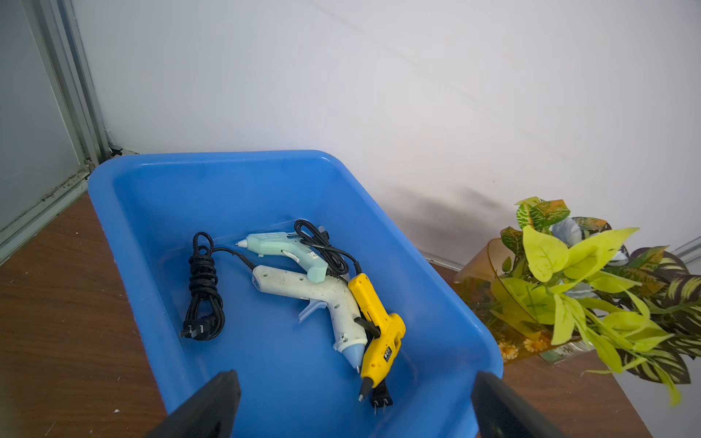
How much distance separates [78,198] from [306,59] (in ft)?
1.183

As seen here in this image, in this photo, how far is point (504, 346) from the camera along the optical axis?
0.351 metres

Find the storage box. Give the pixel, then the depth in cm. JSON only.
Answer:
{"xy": [151, 212], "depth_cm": 28.3}

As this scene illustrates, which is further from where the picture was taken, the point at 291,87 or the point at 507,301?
the point at 291,87

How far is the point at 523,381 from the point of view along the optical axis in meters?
0.445

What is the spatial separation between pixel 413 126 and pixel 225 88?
28.8cm

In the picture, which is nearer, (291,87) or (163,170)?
(163,170)

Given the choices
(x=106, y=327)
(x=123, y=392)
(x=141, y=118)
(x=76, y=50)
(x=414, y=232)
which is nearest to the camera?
(x=123, y=392)

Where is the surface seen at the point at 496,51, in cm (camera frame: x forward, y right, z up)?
(31.9, 18.9, 22.6)

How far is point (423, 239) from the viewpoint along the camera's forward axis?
56.4 centimetres

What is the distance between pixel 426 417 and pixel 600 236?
9.69 inches

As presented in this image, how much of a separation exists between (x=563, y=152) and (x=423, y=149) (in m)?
0.230

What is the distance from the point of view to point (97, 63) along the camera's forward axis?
1.113 feet

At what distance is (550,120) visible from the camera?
0.374 metres

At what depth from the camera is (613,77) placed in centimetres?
33.2

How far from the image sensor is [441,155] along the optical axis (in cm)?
42.0

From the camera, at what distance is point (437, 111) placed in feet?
1.221

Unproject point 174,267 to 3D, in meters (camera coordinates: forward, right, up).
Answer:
(0.320, -0.230, -0.037)
